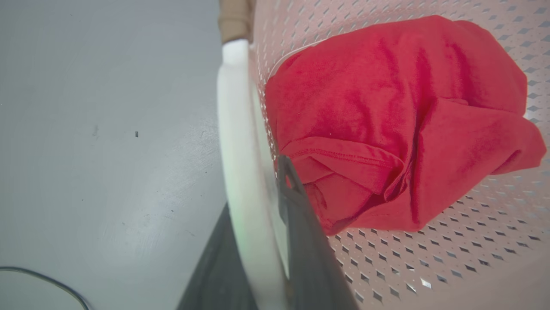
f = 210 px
Tell which is farther away: the red garment near (386, 107) or pixel (108, 14). pixel (108, 14)
Estimate depth: pixel (333, 150). 22.5 cm
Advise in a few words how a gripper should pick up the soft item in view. Pinch a raised fold and lift.
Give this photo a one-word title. Laundry
How far does the camera sit from pixel (374, 115)? 22.7 cm
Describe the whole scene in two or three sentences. A crumpled red cloth lies inside a pale pinkish basket with a perforated pattern of small holes, whose white rim runs down the middle of the view. Dark gripper fingers reach in from the bottom, close to the rim. To the left is a plain grey surface with a few small specks and a dark cable at the lower left.
